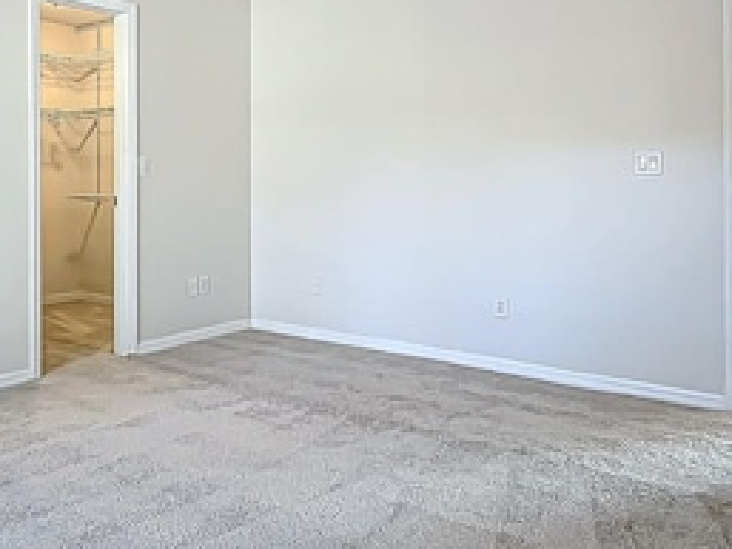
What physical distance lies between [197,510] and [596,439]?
6.00ft

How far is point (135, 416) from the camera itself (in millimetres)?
3651

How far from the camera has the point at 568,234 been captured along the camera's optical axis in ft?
15.2

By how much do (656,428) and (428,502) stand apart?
148 centimetres

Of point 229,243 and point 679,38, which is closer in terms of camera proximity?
point 679,38

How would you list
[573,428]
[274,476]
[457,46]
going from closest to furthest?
[274,476] → [573,428] → [457,46]

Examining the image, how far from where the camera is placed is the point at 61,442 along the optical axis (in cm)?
326

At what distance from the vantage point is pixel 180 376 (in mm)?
4385

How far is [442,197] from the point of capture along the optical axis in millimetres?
4992

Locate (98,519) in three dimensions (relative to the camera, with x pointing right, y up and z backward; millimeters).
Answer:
(-890, -796, -2569)

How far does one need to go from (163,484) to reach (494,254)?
8.53 ft

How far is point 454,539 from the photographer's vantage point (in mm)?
2650

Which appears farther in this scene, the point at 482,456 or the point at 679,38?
the point at 679,38

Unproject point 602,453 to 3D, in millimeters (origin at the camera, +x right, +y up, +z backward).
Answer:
(897, -694, -3545)

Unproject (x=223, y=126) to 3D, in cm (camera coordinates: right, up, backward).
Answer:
(-103, 106, -547)

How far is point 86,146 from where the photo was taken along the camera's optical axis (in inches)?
277

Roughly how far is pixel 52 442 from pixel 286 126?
3011mm

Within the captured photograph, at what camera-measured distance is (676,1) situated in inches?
165

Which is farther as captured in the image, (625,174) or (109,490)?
(625,174)

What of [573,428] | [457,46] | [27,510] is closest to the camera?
[27,510]

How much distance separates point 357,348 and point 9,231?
7.71 ft

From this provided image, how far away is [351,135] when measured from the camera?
5.29m

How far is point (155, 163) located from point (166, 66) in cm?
65
